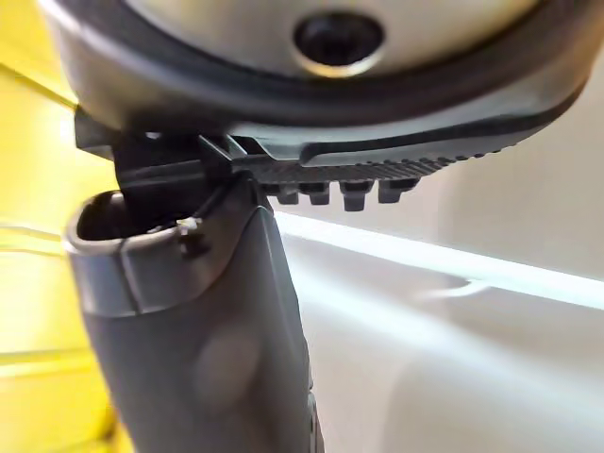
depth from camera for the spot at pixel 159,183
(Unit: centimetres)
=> Estimated at 6 centimetres.
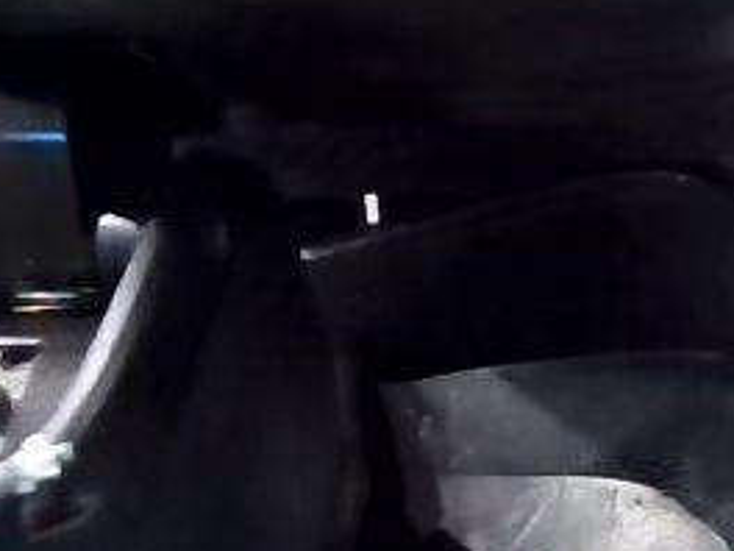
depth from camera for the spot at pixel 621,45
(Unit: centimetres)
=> Estimated at 5 centimetres.
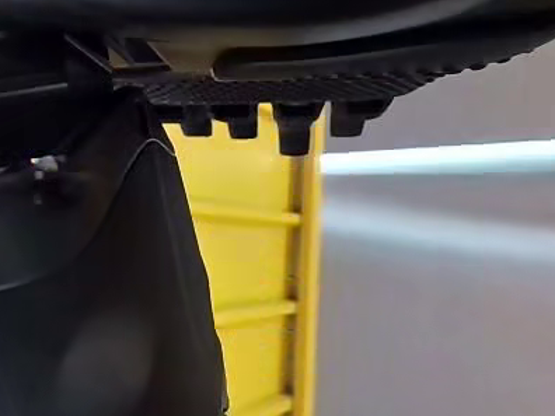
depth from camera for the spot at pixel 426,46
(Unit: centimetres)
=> Estimated at 7 centimetres.
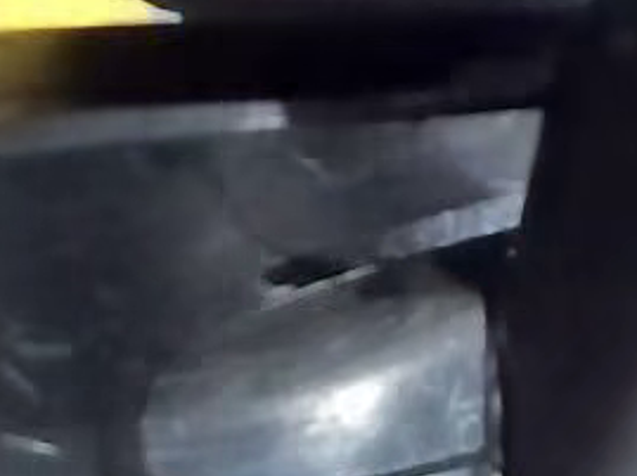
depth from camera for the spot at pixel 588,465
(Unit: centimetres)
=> Estimated at 7 centimetres.
